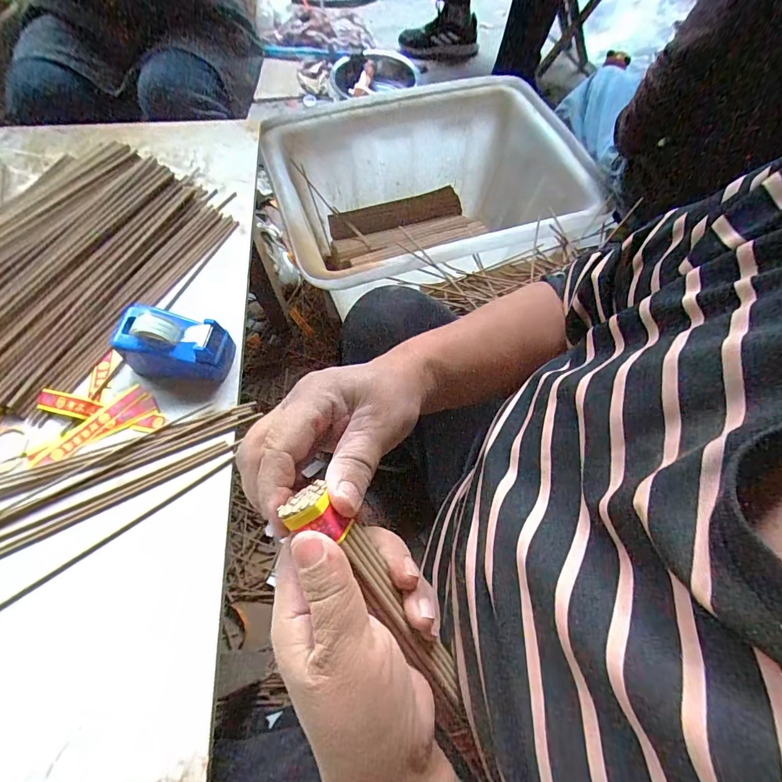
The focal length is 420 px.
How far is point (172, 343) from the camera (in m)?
0.40
